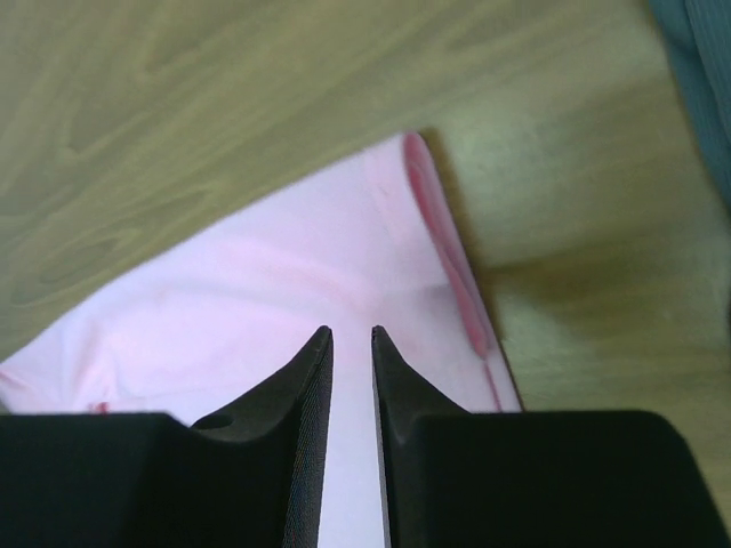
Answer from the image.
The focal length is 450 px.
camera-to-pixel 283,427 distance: 7.1 cm
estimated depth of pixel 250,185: 21.7 cm
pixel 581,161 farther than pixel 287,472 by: 7.0 cm
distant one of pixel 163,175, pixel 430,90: pixel 163,175
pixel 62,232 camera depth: 34.1 cm
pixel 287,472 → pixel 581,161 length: 12.3 cm
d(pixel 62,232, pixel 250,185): 21.8 cm
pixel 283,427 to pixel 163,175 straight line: 22.3 cm
